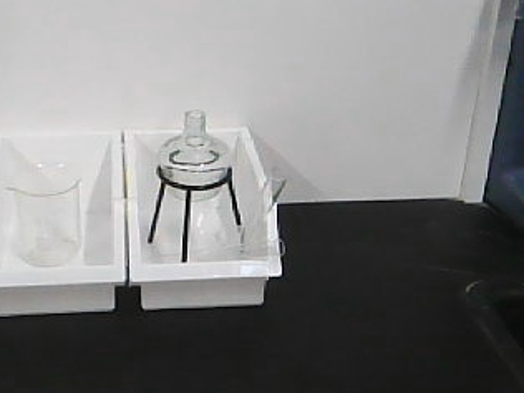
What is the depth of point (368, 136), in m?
1.03
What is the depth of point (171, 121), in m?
1.00
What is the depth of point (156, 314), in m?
0.85
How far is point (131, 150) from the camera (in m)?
0.98
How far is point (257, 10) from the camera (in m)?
0.95
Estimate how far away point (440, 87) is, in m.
1.01
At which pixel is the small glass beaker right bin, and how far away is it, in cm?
(259, 216), 83.9 cm
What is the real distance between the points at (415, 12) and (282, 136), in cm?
21.7
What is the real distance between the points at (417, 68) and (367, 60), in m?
0.07
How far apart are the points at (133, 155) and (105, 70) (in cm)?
10.7
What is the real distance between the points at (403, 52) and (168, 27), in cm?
28.8
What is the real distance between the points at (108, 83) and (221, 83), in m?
0.14
